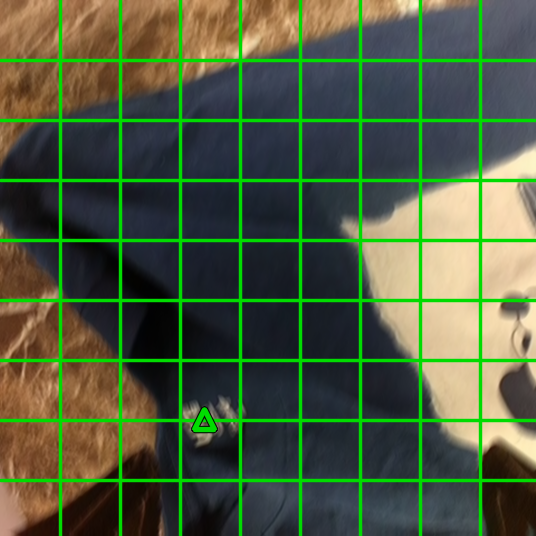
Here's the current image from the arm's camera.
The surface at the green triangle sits 10.8 cm from the gripper's fingertips.
